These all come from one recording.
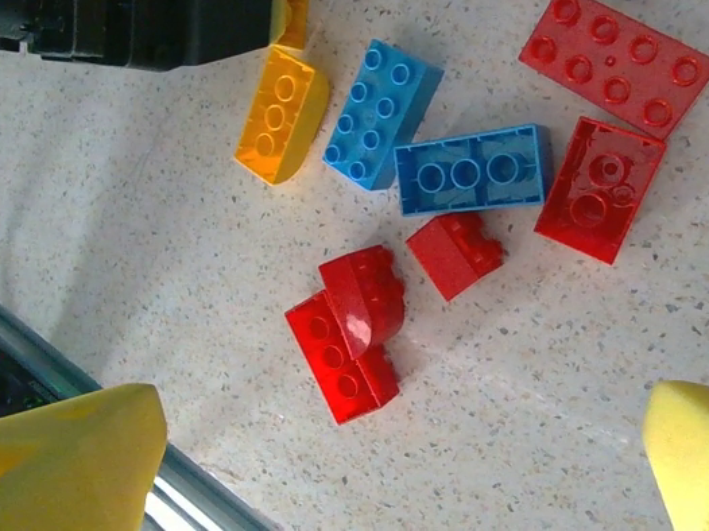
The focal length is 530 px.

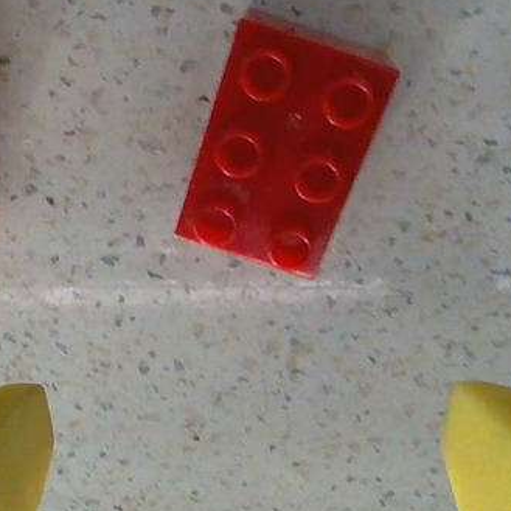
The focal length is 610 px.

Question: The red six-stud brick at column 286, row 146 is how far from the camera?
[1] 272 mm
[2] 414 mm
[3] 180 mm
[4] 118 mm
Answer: [4] 118 mm

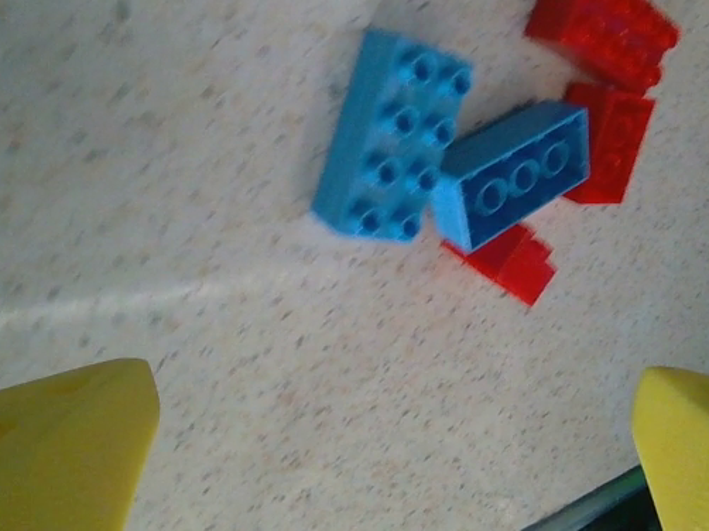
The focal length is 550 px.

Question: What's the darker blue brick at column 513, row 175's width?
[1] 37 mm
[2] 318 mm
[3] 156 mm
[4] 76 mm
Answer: [1] 37 mm

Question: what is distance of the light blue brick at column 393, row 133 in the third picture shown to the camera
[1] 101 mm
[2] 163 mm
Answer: [2] 163 mm

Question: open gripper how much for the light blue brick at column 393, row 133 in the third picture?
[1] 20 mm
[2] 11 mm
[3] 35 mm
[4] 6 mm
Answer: [3] 35 mm

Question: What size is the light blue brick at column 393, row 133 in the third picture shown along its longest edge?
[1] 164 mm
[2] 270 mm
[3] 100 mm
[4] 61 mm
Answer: [4] 61 mm

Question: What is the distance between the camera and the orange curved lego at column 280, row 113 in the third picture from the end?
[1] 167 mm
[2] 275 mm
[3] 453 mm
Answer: [2] 275 mm

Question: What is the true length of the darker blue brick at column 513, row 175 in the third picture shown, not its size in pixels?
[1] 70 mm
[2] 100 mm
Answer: [1] 70 mm

